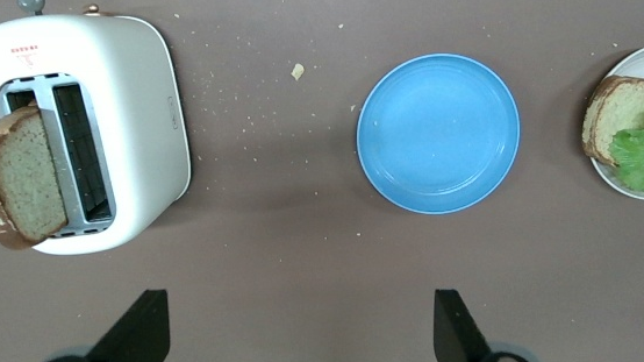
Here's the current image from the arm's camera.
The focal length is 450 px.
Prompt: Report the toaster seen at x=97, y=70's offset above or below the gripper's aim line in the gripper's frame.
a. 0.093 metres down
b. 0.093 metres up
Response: b

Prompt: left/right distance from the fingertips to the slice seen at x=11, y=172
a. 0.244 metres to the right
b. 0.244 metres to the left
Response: b

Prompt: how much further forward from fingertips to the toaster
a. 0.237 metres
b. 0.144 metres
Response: a

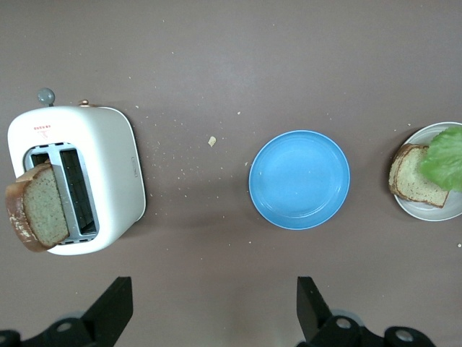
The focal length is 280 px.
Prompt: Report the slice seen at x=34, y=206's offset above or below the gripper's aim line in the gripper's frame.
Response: 0.008 metres up.

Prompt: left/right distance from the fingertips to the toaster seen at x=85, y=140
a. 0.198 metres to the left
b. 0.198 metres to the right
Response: a

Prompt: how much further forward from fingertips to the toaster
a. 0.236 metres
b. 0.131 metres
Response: a

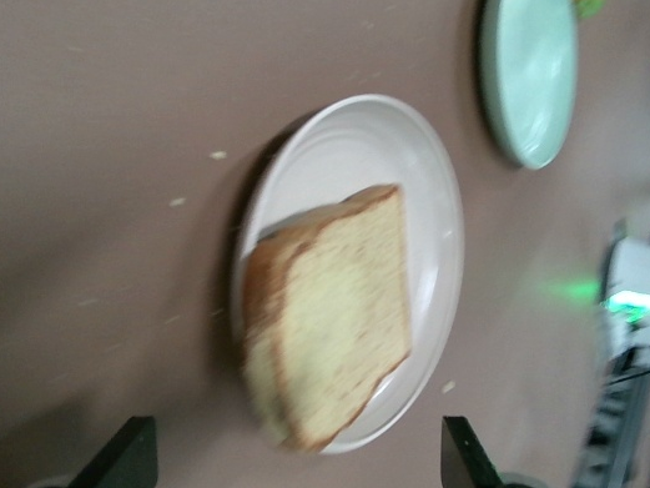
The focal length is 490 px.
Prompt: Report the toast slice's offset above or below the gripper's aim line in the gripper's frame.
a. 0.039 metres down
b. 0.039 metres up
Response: b

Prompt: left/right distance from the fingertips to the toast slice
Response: 0.007 metres to the right.

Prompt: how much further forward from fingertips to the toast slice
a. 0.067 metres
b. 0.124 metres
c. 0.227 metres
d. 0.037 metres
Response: a

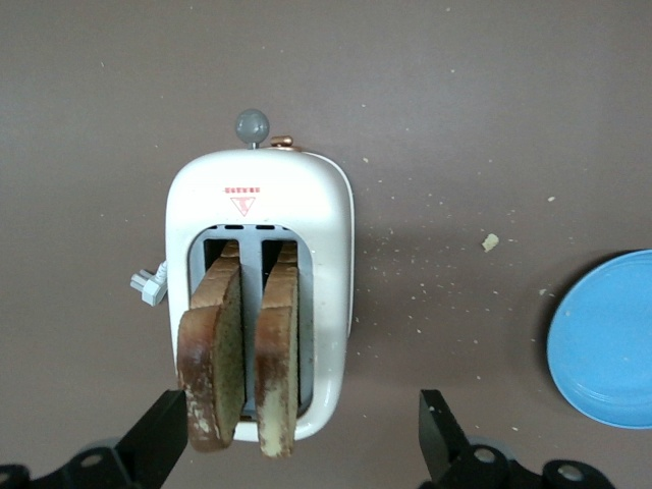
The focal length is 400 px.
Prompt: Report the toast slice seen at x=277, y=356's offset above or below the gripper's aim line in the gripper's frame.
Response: 0.002 metres up.

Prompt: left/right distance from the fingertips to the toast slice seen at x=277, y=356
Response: 0.017 metres to the left.

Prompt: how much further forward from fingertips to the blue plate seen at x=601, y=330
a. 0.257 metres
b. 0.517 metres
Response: a

